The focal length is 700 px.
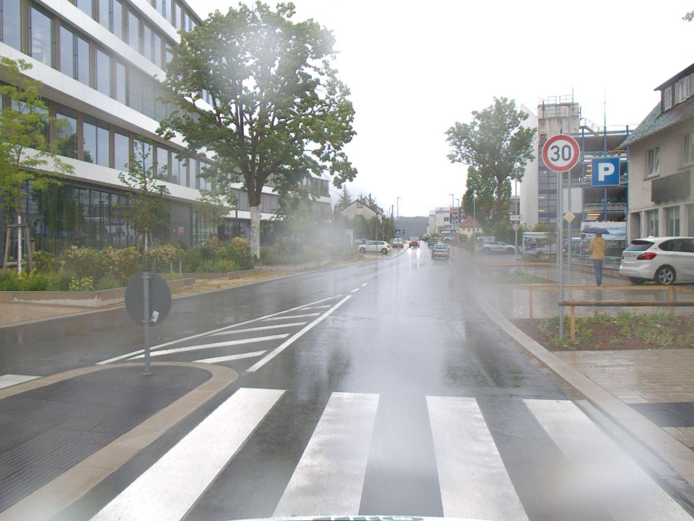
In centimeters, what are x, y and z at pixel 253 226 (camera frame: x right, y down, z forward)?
(-527, -182, 3914)

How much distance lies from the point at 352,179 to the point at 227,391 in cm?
3438

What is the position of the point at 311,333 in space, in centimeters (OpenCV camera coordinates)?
(-59, 116, 1164)

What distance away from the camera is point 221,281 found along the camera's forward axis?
2365 centimetres

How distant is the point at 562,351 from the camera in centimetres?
988

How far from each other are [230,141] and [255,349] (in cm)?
2903

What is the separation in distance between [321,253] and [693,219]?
80.5ft

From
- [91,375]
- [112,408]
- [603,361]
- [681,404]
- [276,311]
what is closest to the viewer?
[112,408]

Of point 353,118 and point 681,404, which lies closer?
point 681,404

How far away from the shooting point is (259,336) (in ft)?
36.0

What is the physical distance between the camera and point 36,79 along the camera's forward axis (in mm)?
20352

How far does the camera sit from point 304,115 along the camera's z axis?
117 ft

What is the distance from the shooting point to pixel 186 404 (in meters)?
6.42

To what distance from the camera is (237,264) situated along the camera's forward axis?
29.7 meters

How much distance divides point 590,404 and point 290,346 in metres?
4.61

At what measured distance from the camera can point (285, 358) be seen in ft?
30.0

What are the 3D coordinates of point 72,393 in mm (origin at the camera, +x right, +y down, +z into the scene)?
(-2642, 1219, 6681)

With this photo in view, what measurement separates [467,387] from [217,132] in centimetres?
3133

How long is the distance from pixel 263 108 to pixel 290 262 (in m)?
8.29

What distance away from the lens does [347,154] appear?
4063 centimetres

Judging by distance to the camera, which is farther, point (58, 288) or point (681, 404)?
point (58, 288)

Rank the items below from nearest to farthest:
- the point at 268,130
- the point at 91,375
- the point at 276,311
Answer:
the point at 91,375, the point at 276,311, the point at 268,130

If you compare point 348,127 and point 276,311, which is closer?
point 276,311
